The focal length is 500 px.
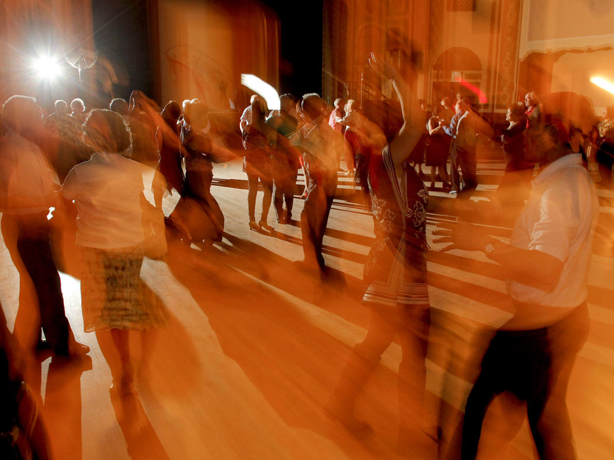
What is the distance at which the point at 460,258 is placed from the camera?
550 centimetres

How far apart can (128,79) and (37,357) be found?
16.7 m

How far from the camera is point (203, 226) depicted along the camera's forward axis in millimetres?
5675

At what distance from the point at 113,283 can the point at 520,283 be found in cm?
201

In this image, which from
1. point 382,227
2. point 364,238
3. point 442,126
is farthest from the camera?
point 442,126

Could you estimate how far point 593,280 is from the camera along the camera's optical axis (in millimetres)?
4697

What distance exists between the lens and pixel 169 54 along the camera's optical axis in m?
18.1

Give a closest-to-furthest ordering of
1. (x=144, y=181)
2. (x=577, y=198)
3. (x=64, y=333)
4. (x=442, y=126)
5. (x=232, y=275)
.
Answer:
(x=577, y=198), (x=64, y=333), (x=232, y=275), (x=442, y=126), (x=144, y=181)

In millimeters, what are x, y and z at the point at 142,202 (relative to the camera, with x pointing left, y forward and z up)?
(954, 2966, 160)

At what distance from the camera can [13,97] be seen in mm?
2950

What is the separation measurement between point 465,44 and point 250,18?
301 inches

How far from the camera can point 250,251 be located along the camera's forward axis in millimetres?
5750

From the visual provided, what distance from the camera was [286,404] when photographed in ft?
9.18

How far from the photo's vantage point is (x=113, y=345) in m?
2.77

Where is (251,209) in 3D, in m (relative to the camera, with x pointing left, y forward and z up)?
(0.73, 6.74, 0.27)

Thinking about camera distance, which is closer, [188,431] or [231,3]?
[188,431]

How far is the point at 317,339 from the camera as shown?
3564mm

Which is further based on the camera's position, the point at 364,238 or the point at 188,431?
the point at 364,238

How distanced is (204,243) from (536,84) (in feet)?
48.8

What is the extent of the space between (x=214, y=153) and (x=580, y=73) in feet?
46.9

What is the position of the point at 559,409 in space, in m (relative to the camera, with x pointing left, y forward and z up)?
(-0.84, 1.66, -0.60)

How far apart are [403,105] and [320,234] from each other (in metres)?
2.75

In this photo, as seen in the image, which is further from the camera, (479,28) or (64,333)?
(479,28)
